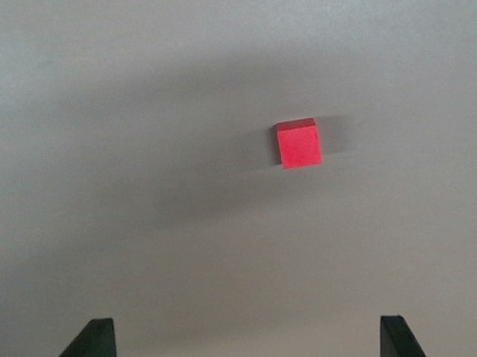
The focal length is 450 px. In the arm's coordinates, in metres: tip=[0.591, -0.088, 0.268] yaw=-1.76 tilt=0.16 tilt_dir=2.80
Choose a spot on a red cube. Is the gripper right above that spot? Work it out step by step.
Red cube: at (297, 136)
Spot straight below the gripper: (271, 146)
Gap right in the picture ≈ 0.024 m
Gap up in the picture ≈ 0.016 m
Picture right, in the arm's axes = (cos(yaw), sin(yaw)) = (cos(-1.76), sin(-1.76)) = (-0.188, -0.982)
Picture up, in the arm's axes = (-sin(yaw), cos(yaw)) = (0.982, -0.188)
Move = gap right * picture right + gap up * picture up = 0.024 * (-0.188, -0.982) + 0.016 * (0.982, -0.188) = (0.011, -0.027) m
Target = tip + move = (0.591, -0.088) + (0.011, -0.027) = (0.602, -0.115) m
Length of the move = sqrt(0.011^2 + (-0.027)^2) = 0.029 m
Lined up (within 0.02 m)? 0.029 >= 0.02, so no
